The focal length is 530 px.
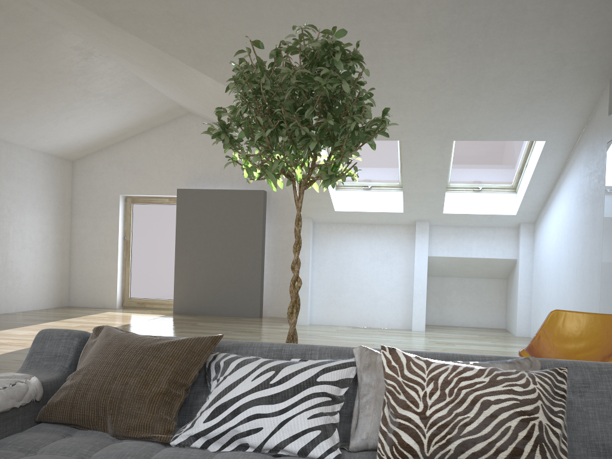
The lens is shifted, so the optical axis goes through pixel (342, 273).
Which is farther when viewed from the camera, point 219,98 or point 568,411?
point 219,98

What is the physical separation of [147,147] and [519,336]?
24.2ft

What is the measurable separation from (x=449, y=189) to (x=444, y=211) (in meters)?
0.33

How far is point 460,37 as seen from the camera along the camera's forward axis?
476 centimetres

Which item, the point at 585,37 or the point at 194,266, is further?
the point at 194,266

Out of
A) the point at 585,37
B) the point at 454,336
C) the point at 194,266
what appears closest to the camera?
the point at 585,37

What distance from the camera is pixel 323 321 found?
28.2ft

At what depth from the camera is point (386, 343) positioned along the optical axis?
268 inches

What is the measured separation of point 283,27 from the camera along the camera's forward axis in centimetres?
482

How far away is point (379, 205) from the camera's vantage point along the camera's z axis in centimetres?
806

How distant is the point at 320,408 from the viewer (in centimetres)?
165

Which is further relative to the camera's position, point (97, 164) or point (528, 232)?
point (97, 164)

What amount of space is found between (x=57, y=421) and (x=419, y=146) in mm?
5364

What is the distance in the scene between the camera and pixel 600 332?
3657 mm

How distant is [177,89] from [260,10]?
3.23 m

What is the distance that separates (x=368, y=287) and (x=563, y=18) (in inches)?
193

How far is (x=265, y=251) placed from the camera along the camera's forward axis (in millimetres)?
9600

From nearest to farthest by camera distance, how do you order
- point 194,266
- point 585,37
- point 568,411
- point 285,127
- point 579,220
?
point 568,411, point 285,127, point 585,37, point 579,220, point 194,266

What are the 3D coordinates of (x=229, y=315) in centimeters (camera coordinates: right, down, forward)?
(-201, 75, 938)

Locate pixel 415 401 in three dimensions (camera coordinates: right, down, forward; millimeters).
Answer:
(206, 361, 1499)

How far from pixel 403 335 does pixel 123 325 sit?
4029mm

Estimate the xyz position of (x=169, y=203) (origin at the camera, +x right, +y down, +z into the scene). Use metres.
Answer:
(-3.28, -1.33, 10.05)

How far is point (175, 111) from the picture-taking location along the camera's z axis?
951 cm
